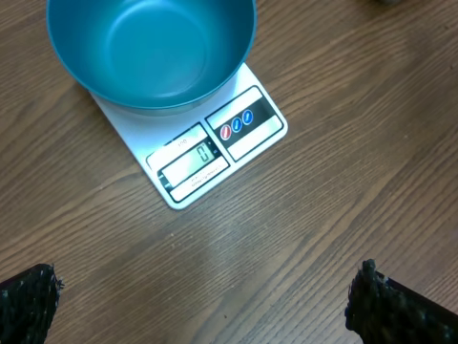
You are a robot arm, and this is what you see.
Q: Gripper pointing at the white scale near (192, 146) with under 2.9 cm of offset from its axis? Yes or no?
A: no
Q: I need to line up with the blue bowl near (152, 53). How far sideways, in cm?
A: left: 5.7 cm
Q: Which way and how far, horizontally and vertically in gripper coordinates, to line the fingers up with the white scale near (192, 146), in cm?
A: left: 1.7 cm and down: 4.2 cm
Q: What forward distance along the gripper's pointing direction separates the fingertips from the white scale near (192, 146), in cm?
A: 22.2 cm
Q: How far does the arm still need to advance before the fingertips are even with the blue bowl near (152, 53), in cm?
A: 25.8 cm
